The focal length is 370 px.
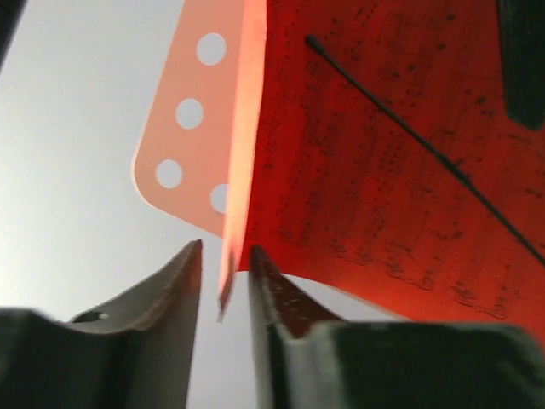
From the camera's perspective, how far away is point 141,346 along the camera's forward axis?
5.9 cm

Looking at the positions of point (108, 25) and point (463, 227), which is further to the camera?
point (108, 25)

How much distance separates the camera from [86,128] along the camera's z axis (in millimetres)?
545

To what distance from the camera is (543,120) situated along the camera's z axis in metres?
0.142

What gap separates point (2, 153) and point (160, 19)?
360 mm

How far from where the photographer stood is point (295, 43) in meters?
0.220

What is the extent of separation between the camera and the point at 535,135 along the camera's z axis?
19.5cm

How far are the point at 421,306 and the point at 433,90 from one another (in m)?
0.120

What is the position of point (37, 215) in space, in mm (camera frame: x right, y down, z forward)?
(-389, 18, 573)

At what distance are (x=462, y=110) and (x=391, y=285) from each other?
0.343ft

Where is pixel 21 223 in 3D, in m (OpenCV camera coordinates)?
(-0.423, 0.032, 0.581)

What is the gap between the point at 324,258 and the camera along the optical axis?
0.236 m

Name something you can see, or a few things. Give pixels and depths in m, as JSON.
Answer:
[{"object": "thin dark stick", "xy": [443, 162], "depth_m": 0.208}]

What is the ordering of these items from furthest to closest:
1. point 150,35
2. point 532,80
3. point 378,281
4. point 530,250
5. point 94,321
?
point 150,35, point 378,281, point 530,250, point 532,80, point 94,321

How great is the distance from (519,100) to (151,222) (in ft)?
1.530

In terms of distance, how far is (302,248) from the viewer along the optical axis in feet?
0.781

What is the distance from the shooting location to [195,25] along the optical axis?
23.3cm

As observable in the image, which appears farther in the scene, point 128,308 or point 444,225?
point 444,225
